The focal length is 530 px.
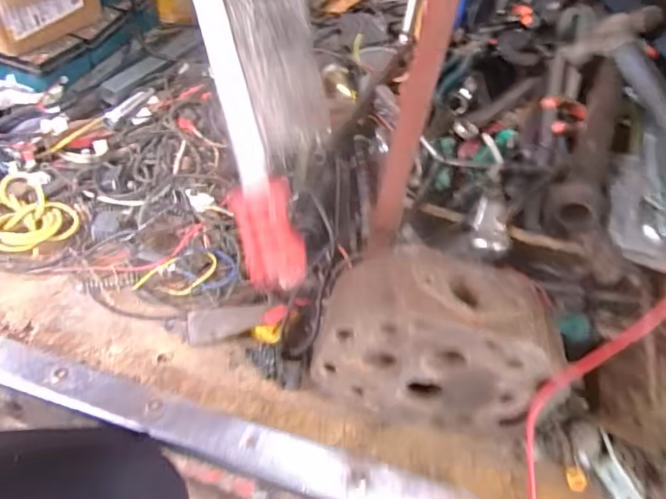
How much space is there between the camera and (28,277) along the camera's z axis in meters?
0.59

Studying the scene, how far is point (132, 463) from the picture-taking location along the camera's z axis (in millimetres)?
372

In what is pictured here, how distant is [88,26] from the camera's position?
800mm

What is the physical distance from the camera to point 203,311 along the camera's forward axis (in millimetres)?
575

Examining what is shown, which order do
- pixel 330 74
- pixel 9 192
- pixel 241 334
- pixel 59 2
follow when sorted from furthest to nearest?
pixel 330 74 → pixel 59 2 → pixel 9 192 → pixel 241 334

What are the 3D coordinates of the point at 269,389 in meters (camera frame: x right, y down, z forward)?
(-0.063, 0.140, 0.528)

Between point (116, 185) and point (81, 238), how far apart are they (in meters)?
0.08

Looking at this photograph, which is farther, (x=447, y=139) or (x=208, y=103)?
(x=208, y=103)

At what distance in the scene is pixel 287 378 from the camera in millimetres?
514

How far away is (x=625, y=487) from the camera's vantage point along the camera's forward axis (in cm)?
49.5

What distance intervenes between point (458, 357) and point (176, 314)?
1.000ft

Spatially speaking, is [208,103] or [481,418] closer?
[481,418]

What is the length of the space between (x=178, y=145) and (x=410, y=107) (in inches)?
14.82

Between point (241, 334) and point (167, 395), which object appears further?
point (241, 334)

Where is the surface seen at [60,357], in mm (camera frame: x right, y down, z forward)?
(-275, 110, 524)

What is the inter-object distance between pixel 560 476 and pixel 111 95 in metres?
0.74

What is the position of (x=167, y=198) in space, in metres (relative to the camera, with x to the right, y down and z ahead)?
(-0.210, -0.065, 0.664)

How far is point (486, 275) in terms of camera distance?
1.516ft

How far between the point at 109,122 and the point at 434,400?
0.58 meters

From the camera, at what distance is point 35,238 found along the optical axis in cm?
60.8

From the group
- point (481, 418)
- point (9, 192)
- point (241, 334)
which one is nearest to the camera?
point (481, 418)

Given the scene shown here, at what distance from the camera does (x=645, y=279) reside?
52.9 centimetres

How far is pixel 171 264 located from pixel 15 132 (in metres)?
0.30
